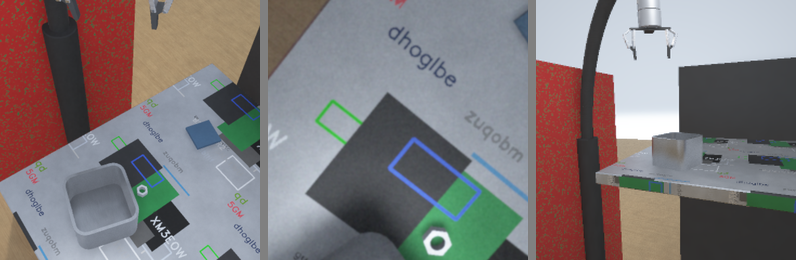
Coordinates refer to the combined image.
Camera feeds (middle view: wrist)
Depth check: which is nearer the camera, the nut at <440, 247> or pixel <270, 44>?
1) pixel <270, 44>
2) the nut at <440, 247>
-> 2
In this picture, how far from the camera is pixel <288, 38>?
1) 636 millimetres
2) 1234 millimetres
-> 2
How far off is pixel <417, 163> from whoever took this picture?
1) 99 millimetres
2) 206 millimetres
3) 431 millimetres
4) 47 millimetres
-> 3
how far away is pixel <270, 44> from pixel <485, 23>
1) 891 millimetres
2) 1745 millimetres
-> 1
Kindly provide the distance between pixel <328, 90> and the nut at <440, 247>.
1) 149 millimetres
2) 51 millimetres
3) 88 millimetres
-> 1
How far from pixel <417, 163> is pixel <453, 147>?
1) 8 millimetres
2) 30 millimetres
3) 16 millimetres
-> 2
